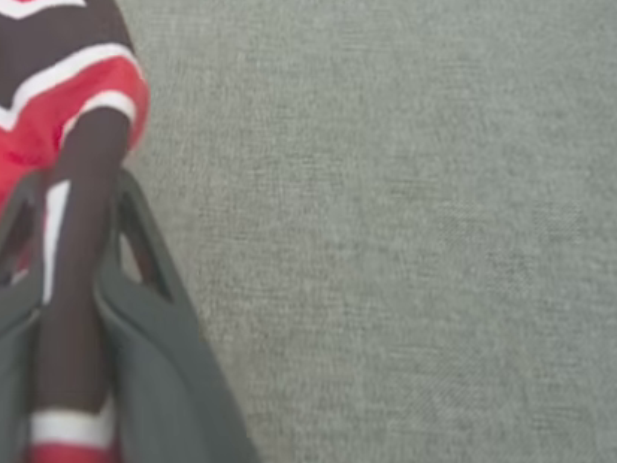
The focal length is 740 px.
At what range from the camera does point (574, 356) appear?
7.59 inches

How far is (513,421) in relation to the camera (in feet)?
0.590

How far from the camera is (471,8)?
0.907 ft

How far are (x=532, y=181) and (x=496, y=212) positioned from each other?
0.056 ft

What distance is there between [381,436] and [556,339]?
5.1 centimetres

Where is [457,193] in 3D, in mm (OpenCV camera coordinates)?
(39, -11, 216)

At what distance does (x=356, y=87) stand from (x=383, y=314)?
81mm

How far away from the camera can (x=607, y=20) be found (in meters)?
0.281

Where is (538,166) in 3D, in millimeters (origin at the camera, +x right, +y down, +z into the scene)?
(62, -19, 228)

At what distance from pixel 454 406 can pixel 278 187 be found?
70 millimetres

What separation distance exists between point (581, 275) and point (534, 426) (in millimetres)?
45

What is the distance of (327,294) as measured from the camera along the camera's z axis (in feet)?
0.622

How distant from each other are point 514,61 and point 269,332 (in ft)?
0.437

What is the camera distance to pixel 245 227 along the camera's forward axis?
198 millimetres

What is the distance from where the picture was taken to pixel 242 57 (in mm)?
240

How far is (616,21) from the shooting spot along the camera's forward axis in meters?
0.282

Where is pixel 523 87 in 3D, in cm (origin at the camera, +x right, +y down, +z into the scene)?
(6.5, -4.5, 25.0)

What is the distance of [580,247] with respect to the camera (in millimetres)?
212
